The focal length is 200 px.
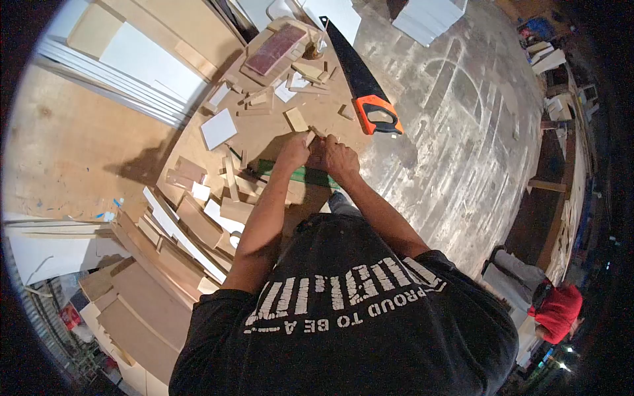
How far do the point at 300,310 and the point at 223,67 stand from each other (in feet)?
4.18

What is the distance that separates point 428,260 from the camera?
0.28 meters

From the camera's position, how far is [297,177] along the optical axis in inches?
24.11

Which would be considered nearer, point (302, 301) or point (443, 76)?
point (302, 301)

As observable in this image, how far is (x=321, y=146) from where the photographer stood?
0.56 metres

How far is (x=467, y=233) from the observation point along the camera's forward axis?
1.62 m

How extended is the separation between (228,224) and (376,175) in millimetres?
1170

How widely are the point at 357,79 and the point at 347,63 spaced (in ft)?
0.25

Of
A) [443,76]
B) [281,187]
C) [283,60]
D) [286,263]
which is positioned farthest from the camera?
[443,76]

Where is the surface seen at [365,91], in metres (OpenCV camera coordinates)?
(0.166, -0.326, 0.585)

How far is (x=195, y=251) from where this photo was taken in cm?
56.5

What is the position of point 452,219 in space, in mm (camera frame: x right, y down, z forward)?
(1290, 256, 1576)

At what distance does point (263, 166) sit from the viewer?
59.8 cm

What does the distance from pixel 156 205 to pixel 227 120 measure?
39.7 cm

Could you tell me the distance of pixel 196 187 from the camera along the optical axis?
0.58 metres

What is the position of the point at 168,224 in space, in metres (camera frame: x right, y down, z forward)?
(-0.505, 0.112, 0.563)

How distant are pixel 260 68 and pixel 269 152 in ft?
0.91

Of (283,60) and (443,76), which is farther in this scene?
(443,76)

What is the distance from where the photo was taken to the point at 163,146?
95.2cm

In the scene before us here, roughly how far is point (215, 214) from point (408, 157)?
142.4cm

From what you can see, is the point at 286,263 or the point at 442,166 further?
the point at 442,166

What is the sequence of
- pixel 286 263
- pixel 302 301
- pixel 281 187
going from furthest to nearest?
1. pixel 281 187
2. pixel 286 263
3. pixel 302 301

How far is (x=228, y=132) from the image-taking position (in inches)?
21.24
